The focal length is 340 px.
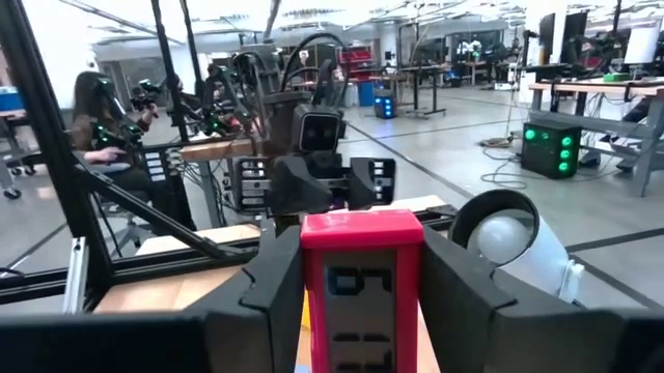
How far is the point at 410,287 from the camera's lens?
0.10 metres

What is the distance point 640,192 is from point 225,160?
10.485 feet

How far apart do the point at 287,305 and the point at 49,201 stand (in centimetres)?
456.1

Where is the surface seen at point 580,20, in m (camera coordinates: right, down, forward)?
(2.470, -1.626, 3.295)

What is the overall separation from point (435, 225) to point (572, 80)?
3.27m

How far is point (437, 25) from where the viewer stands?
213.30 inches

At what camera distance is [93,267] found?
0.62 metres

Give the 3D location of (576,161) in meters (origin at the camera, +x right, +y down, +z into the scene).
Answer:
(2.239, -0.213, 3.040)

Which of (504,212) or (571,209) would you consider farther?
(571,209)

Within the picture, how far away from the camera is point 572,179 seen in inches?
119.41

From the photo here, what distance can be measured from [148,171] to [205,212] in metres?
0.40

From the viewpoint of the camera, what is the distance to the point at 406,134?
16.233 feet

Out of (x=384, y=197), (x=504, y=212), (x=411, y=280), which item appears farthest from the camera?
(x=504, y=212)

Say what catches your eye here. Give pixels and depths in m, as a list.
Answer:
- red block [361,285]: 0.098 m

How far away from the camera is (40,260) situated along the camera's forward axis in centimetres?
240.6

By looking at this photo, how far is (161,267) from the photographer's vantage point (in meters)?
0.66

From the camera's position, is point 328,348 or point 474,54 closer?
point 328,348

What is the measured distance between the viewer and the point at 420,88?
5.93 metres
